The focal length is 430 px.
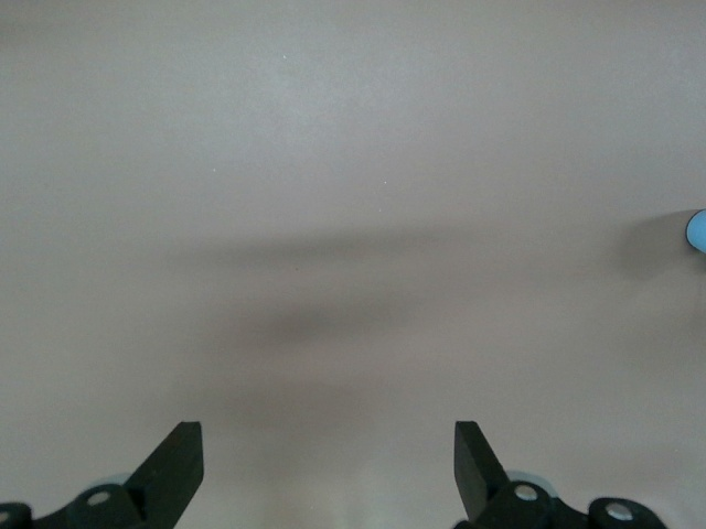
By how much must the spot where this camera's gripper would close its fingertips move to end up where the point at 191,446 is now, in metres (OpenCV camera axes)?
(-0.045, -0.003, -0.022)

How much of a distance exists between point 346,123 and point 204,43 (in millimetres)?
169

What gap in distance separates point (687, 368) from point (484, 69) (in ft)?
1.705

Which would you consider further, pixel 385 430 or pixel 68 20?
pixel 385 430

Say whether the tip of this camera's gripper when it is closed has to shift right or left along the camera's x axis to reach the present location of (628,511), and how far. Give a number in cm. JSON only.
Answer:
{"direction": "right", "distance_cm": 6.9}

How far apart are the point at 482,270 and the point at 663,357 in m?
0.313

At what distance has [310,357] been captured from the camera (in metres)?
0.555

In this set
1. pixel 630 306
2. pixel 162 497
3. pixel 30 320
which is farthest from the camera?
pixel 630 306

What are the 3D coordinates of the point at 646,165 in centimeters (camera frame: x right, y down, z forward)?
(36.1, -12.9, 52.6)

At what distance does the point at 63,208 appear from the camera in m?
0.477

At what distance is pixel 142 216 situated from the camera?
48.8cm

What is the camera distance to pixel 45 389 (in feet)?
1.750

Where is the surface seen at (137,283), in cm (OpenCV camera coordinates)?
(-26.2, 1.7, 50.8)

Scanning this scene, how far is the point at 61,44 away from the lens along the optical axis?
433 millimetres

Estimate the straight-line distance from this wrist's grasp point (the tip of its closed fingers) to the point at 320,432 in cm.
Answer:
45.5

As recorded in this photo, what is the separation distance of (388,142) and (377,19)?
128 mm

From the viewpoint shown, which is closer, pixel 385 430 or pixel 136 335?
pixel 136 335

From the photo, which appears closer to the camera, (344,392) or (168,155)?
(168,155)

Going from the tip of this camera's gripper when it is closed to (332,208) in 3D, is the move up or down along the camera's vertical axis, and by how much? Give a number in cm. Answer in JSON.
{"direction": "up", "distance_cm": 13.4}

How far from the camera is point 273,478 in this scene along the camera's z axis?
60.1 cm

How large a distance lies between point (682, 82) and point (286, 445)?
67.6 centimetres

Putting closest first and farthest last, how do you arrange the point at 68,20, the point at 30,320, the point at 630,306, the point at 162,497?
the point at 162,497, the point at 68,20, the point at 30,320, the point at 630,306

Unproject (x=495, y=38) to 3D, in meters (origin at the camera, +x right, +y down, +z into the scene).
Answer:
(0.154, -0.256, 0.469)

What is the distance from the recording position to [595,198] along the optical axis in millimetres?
532

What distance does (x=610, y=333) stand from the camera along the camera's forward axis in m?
0.588

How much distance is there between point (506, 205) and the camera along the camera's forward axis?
1.718 ft

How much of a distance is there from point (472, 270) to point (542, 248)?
0.094m
